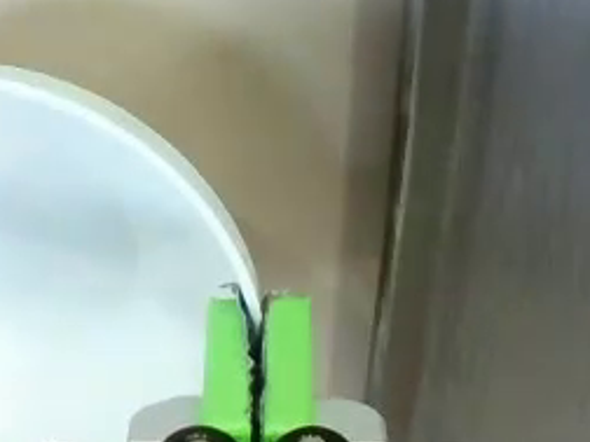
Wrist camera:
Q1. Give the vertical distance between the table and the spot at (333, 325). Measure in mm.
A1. 0

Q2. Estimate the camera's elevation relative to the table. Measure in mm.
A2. 190

